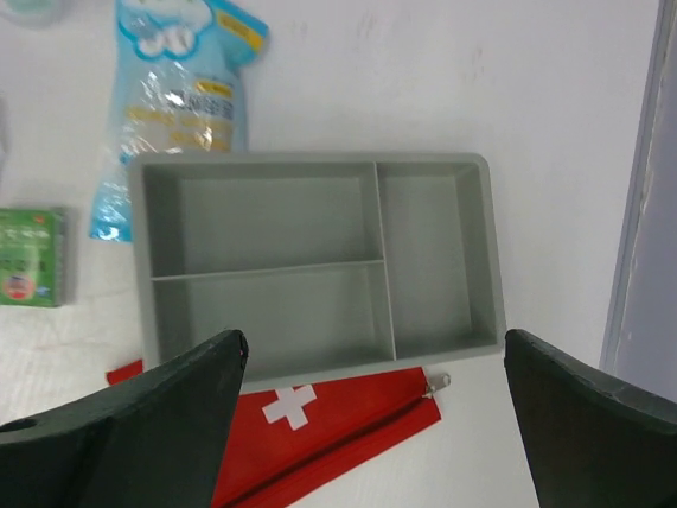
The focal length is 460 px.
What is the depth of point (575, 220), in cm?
39.8
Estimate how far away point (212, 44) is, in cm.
29.0
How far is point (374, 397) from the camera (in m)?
0.34
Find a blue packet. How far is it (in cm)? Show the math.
Pixel: (178, 101)
Opposite edges: (110, 113), (246, 129)
Size in the image = √((246 − 110)² + (129 − 113)²) = 137 px
Actual size ≈ 8.4 cm
Depth = focal length × actual size / size in the image = 460 × 8.4 / 137 = 28.2 cm
